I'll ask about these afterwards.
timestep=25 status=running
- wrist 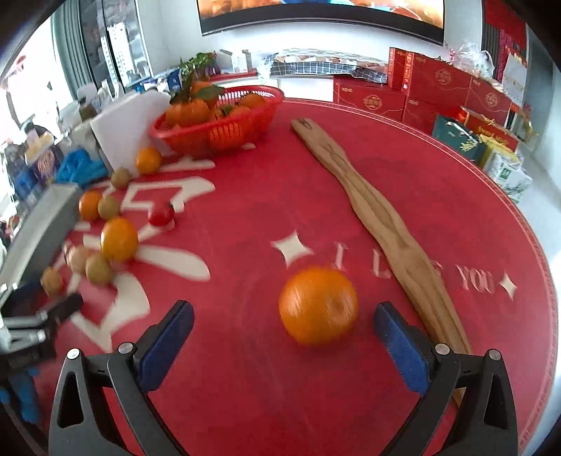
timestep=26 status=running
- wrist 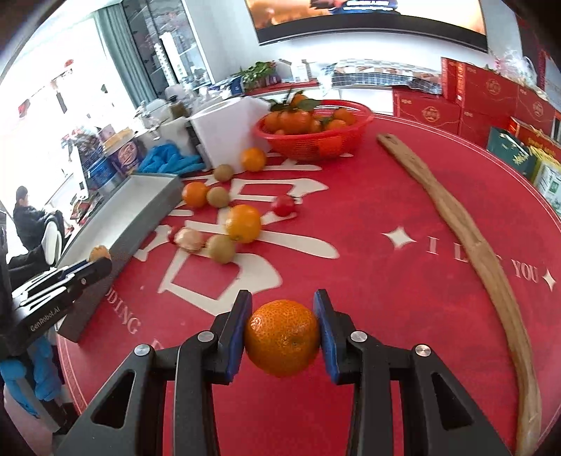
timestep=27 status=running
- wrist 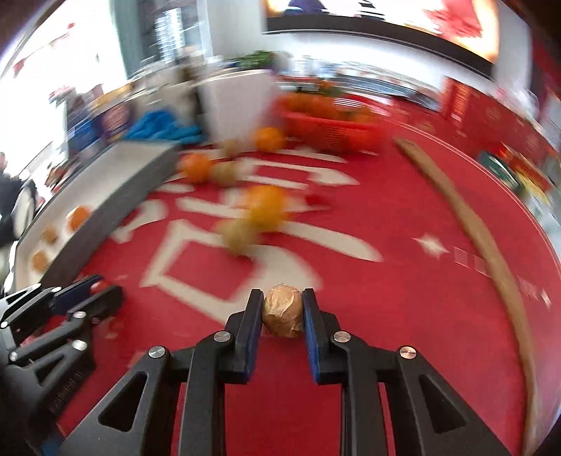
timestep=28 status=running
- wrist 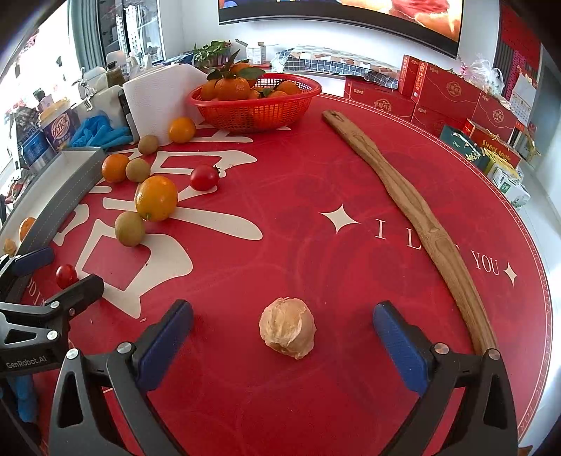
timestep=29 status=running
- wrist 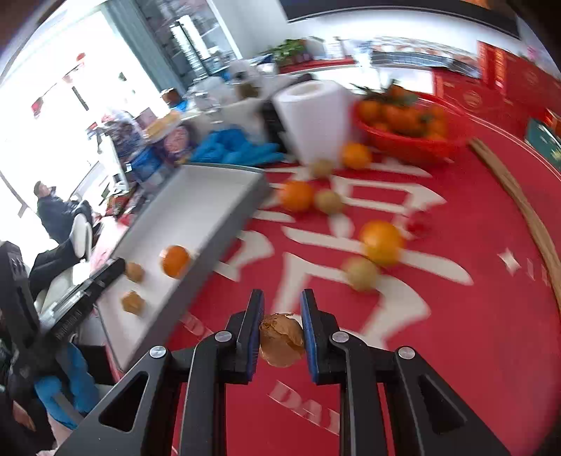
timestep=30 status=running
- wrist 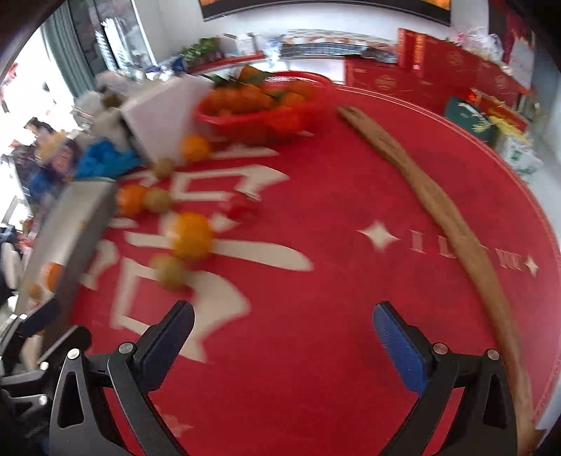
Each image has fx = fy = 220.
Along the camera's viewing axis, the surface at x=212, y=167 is 21.6 cm out.
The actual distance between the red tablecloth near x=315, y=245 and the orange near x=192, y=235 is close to 8.5 cm.
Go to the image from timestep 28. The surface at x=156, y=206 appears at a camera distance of 13.1 cm.
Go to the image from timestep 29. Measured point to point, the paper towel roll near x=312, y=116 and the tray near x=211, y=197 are 18.3 cm apart.
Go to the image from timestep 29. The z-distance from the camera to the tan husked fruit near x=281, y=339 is 9.2 cm.
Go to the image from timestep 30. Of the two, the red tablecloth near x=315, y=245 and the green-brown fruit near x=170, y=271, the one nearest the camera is the green-brown fruit.
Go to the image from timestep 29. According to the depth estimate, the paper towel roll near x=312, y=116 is 20.1 cm from the camera.
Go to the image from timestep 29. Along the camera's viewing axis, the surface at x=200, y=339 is 18.1 cm out.
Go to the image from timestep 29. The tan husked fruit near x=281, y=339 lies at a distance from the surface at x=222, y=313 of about 11.6 cm.
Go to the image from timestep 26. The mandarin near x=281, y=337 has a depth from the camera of 8.1 cm.
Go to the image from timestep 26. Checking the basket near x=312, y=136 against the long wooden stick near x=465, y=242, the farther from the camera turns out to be the basket.
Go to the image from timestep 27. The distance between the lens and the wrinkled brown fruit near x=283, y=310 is 9.9 cm.
